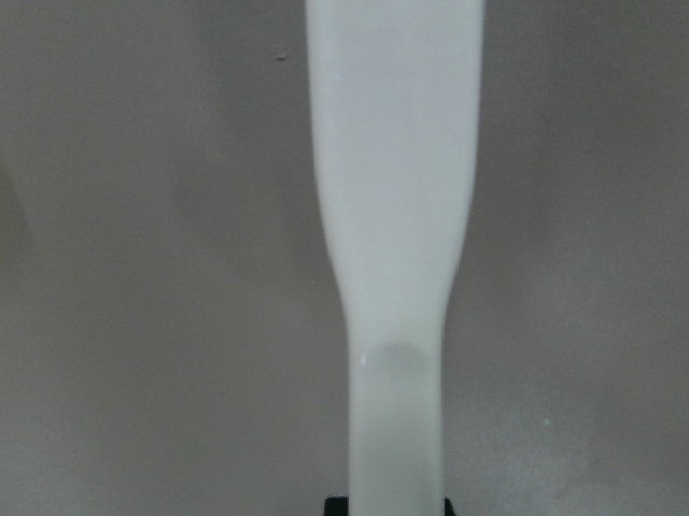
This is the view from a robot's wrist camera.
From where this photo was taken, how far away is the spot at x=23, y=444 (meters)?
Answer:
Approximately 0.293 meters.
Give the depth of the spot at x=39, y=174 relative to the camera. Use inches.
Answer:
Estimated at 9.7 inches.
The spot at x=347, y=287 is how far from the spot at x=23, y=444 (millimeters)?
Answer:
My estimate is 249 millimeters.
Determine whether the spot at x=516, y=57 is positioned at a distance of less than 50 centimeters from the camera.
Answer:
yep
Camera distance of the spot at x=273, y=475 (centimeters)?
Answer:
Around 26.8 centimeters.
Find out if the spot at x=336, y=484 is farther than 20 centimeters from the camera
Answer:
yep
